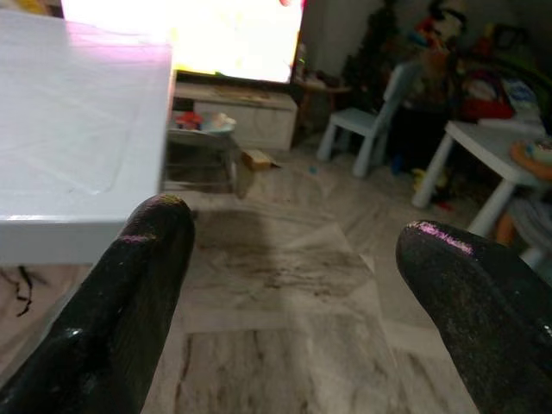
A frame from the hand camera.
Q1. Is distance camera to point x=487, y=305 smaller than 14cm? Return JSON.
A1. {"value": true}

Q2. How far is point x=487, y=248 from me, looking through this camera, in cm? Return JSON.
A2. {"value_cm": 7.5}

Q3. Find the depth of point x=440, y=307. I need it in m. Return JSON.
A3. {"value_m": 0.084}

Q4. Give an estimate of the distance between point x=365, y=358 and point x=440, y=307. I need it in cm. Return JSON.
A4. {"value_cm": 106.3}

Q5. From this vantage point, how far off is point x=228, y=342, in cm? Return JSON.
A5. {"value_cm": 100.9}

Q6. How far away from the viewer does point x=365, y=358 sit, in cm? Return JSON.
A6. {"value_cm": 103.2}

